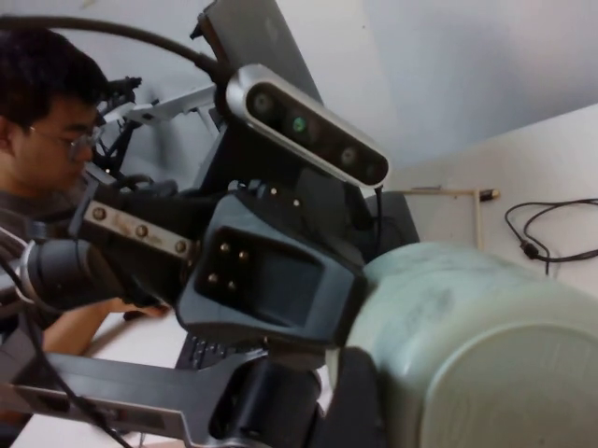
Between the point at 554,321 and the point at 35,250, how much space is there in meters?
0.324

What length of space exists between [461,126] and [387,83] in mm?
192

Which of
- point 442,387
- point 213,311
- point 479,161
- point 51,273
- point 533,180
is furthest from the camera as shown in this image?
point 479,161

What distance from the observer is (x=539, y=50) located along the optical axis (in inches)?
45.34

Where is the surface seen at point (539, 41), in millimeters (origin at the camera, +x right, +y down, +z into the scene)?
(485, -390, 1144)

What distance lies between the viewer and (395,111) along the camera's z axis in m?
1.292

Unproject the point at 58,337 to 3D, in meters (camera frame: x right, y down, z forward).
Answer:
(-0.407, 0.173, 0.976)

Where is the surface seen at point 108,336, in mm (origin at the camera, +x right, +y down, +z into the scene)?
(-348, 185, 1054)

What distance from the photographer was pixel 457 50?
119.6cm

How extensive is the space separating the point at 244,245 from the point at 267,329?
0.036 metres

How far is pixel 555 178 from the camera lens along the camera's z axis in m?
0.847

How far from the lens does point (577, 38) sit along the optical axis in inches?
44.01

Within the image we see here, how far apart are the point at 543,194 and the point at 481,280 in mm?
785

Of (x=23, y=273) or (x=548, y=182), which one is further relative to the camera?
(x=548, y=182)

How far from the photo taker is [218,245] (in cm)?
19.8

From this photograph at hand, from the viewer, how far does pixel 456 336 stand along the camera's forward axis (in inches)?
4.04

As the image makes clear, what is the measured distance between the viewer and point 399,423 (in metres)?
0.102

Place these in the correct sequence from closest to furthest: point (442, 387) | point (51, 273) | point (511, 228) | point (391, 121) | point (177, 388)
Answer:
point (442, 387)
point (51, 273)
point (177, 388)
point (511, 228)
point (391, 121)

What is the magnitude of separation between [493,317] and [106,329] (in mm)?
1071

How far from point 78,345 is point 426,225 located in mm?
639

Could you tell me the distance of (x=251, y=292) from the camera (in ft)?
0.631

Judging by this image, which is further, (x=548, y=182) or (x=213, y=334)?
(x=548, y=182)

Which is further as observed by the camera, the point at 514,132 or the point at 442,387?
the point at 514,132
